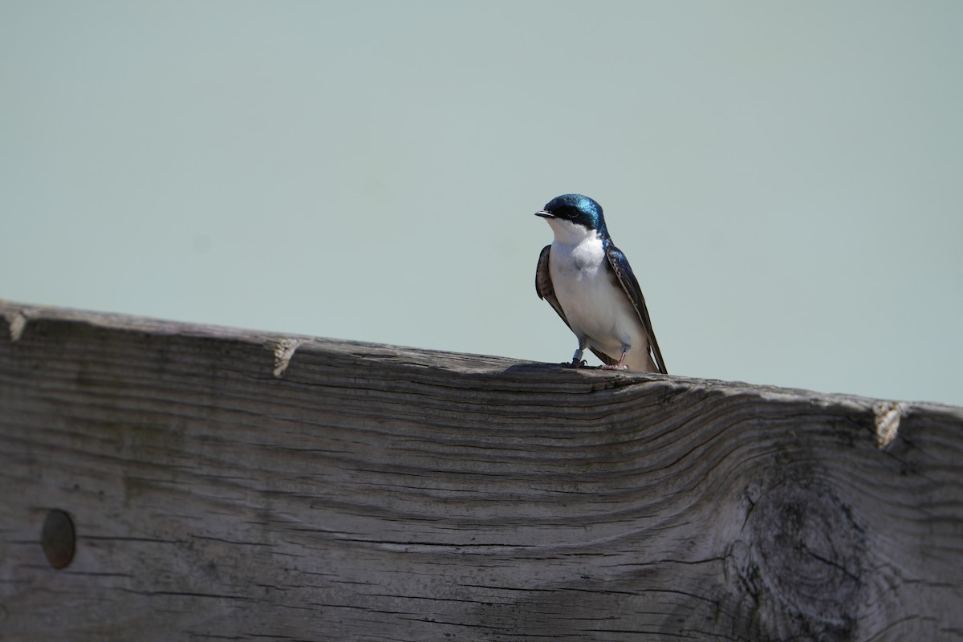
(1) So how long's the dark hole in wood, in centimetres?
Solution: 4 centimetres
(2) For a 0.9 centimetres opening, is the dark hole in wood narrow enough? (yes/no)
Solution: no
(3) what is distance of the dark hole in wood to the camera
Give it in centimetres.
Solution: 93 centimetres
